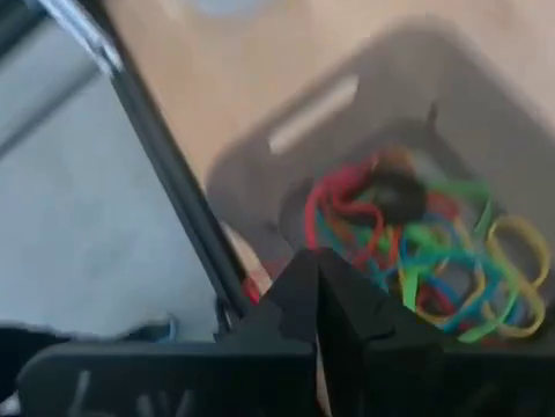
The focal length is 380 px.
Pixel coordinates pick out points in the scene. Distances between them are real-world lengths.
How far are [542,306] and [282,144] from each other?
0.163m

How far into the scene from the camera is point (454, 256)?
20.2 cm

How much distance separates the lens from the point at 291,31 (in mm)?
281

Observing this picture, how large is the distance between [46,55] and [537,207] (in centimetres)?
42.2

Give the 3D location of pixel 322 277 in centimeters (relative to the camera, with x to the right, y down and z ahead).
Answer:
(1.0, 1.6, 8.6)

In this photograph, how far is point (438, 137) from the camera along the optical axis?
233 millimetres

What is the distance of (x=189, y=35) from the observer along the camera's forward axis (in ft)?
1.022

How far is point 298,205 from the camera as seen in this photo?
0.249 metres

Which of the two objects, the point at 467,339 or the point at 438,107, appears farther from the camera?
the point at 438,107

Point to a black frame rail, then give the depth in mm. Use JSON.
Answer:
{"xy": [168, 174], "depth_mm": 294}

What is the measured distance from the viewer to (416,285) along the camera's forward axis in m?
0.199

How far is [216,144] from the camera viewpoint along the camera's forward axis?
0.286m

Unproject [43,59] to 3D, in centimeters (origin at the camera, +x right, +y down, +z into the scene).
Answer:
(-22.5, -14.3, 35.7)

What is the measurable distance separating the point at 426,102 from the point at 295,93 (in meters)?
0.095

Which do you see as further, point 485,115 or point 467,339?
point 485,115

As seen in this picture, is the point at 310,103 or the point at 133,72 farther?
the point at 133,72

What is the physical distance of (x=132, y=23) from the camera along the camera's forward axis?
1.096ft

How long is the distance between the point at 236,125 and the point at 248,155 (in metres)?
0.097
